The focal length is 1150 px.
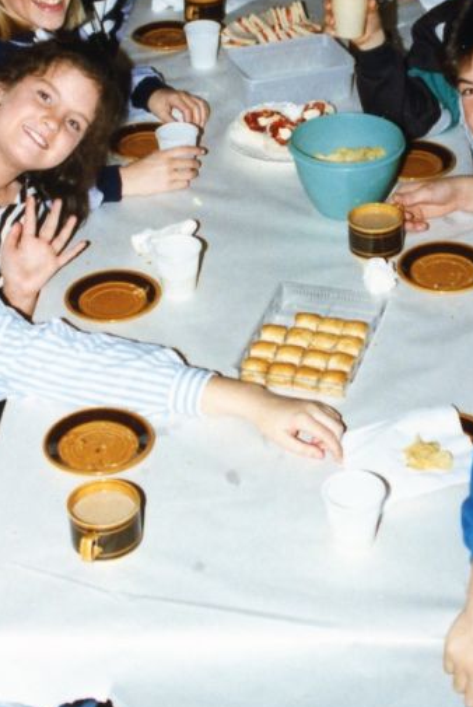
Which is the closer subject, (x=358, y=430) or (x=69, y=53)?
(x=358, y=430)

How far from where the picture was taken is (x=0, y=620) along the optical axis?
5.07ft

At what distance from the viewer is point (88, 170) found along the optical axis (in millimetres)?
2341

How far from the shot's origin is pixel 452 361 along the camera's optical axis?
75.6 inches

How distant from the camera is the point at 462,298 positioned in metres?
2.06

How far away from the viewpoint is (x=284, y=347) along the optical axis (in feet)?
6.40

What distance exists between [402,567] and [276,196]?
3.35 ft

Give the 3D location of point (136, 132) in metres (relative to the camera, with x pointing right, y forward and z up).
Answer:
(-0.23, 2.64, 0.51)

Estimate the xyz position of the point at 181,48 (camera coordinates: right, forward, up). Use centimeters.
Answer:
(-15, 300, 81)

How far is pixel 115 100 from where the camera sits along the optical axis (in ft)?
7.73

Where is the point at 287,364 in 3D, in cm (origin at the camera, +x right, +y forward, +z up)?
(8, 191, -2)

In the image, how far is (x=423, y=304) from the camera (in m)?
2.05

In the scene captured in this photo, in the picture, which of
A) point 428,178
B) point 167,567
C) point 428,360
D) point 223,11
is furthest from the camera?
point 223,11

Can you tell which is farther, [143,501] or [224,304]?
[224,304]

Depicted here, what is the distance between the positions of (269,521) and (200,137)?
47.4 inches

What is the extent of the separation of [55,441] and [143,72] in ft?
4.50

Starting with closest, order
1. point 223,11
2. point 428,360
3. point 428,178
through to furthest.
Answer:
point 428,360, point 428,178, point 223,11

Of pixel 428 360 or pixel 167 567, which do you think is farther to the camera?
pixel 428 360

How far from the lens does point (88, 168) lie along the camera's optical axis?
2.34 meters

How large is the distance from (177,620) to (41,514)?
28 cm

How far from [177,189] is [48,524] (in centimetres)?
95

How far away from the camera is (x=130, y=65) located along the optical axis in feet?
9.62

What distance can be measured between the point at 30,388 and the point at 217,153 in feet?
2.84
